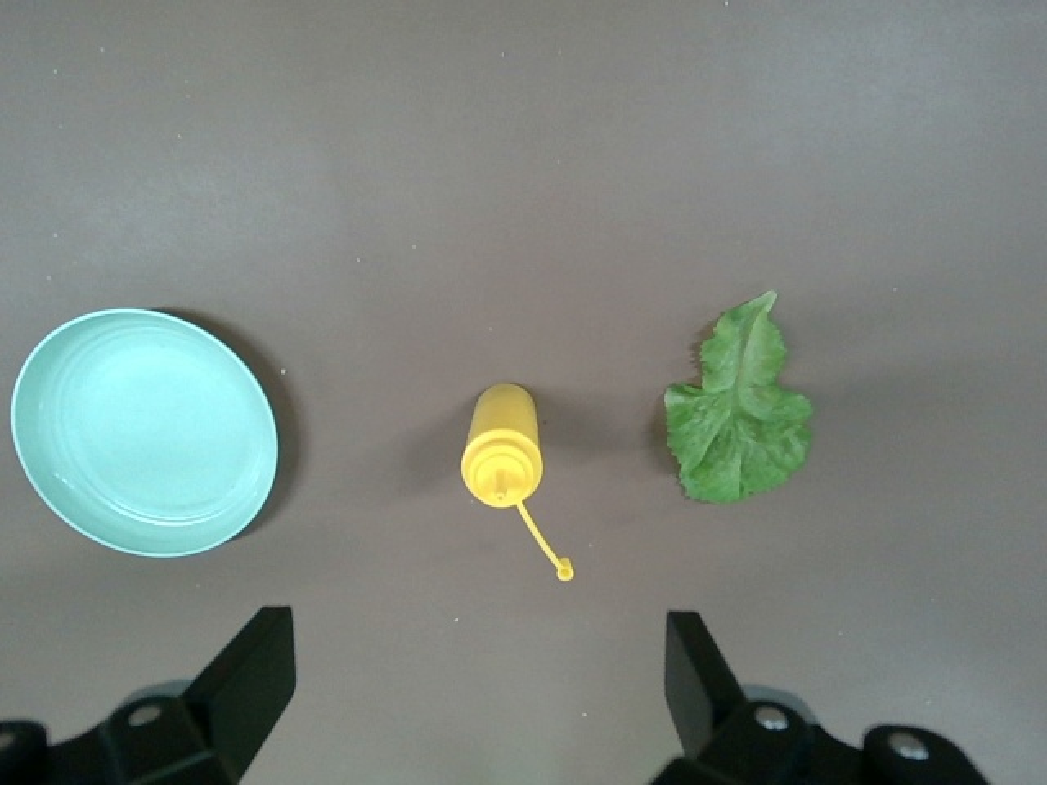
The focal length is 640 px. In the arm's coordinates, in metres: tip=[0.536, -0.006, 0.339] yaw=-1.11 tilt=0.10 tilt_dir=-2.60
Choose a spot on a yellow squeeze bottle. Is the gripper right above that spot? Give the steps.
Yellow squeeze bottle: at (503, 453)
Going straight down, the gripper lands at: (505, 379)
Error right in the image ≈ 0.000 m
Error up in the image ≈ -0.015 m
Image right, in the arm's axes = (cos(yaw), sin(yaw)) = (cos(-1.11), sin(-1.11)) = (0.445, -0.896)
Image up, in the arm's axes = (-sin(yaw), cos(yaw)) = (0.896, 0.445)
Move = error right × image right + error up × image up = 0.000 × (0.445, -0.896) + (-0.015) × (0.896, 0.445) = (-0.013, -0.007) m
New position = tip + move = (0.536, -0.006) + (-0.013, -0.007) = (0.523, -0.013) m
Length of the move = √((-0.013)² + (-0.007)²) = 0.015 m
Lined up (within 0.02 m)? 0.015 < 0.02, so yes
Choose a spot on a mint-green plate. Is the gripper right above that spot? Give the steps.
Mint-green plate: at (143, 426)
Going straight down, the gripper lands at: (505, 379)
Error right in the image ≈ -0.287 m
Error up in the image ≈ -0.034 m
Image right, in the arm's axes = (cos(yaw), sin(yaw)) = (cos(-1.11), sin(-1.11)) = (0.445, -0.896)
Image up, in the arm's axes = (-sin(yaw), cos(yaw)) = (0.896, 0.445)
Move = error right × image right + error up × image up = -0.287 × (0.445, -0.896) + (-0.034) × (0.896, 0.445) = (-0.158, 0.242) m
New position = tip + move = (0.536, -0.006) + (-0.158, 0.242) = (0.378, 0.236) m
Length of the move = √((-0.158)² + 0.242²) = 0.289 m
Lined up (within 0.02 m)? 0.289 ≥ 0.02, so no
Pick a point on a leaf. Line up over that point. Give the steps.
Leaf: at (740, 434)
Going straight down, the gripper lands at: (505, 379)
Error right in the image ≈ 0.185 m
Error up in the image ≈ -0.045 m
Image right, in the arm's axes = (cos(yaw), sin(yaw)) = (cos(-1.11), sin(-1.11)) = (0.445, -0.896)
Image up, in the arm's axes = (-sin(yaw), cos(yaw)) = (0.896, 0.445)
Move = error right × image right + error up × image up = 0.185 × (0.445, -0.896) + (-0.045) × (0.896, 0.445) = (0.042, -0.186) m
New position = tip + move = (0.536, -0.006) + (0.042, -0.186) = (0.578, -0.192) m
Length of the move = √(0.042² + (-0.186)²) = 0.191 m
Already lined up (within 0.02 m)? 0.191 ≥ 0.02, so no
